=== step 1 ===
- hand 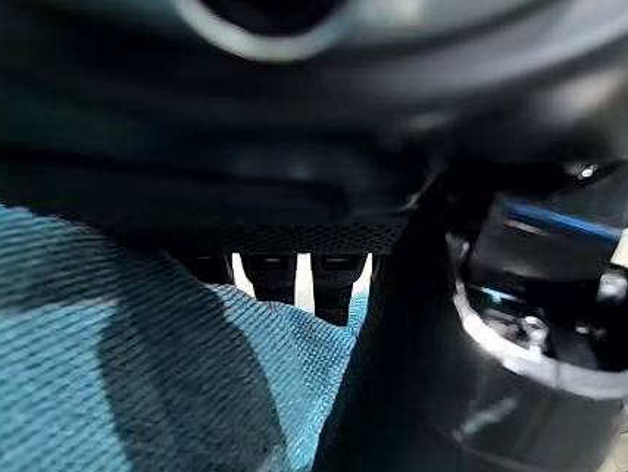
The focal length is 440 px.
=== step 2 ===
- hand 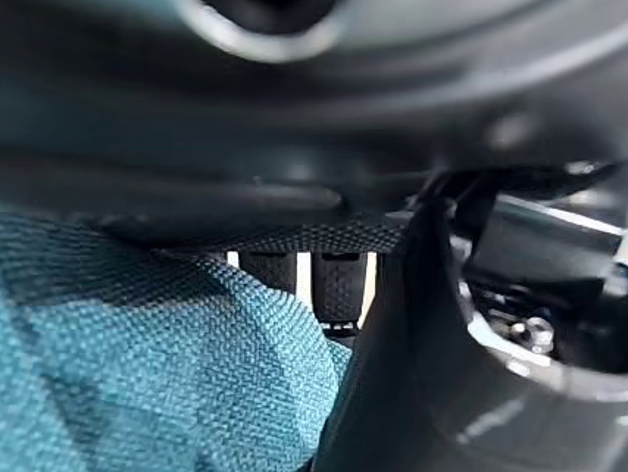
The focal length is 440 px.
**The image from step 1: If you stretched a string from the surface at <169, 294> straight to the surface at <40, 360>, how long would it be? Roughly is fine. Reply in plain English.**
The distance separating the surface at <169, 294> and the surface at <40, 360> is roughly 25mm.

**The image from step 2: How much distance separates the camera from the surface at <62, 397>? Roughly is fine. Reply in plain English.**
The depth of the surface at <62, 397> is 71mm.

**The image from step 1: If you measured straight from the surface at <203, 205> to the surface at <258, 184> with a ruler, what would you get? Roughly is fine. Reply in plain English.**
The surface at <203, 205> and the surface at <258, 184> are 11mm apart.

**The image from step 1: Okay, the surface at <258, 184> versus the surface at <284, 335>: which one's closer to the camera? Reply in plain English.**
In the comparison between the surface at <258, 184> and the surface at <284, 335>, the closer to the camera is the surface at <258, 184>.

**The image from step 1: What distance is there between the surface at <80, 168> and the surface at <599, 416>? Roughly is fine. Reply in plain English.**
Between the surface at <80, 168> and the surface at <599, 416>, the distance is 76mm.

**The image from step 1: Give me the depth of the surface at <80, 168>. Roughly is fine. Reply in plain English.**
Looking through the camera, the surface at <80, 168> is about 65mm away.

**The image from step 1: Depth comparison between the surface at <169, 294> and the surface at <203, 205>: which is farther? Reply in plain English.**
Between the surface at <169, 294> and the surface at <203, 205>, the one lying at greater depth is the surface at <169, 294>.

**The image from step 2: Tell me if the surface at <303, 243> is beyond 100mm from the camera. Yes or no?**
no

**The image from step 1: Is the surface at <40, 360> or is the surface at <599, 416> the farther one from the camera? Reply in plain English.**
When the surface at <40, 360> and the surface at <599, 416> are compared by camera distance, the farther is the surface at <40, 360>.

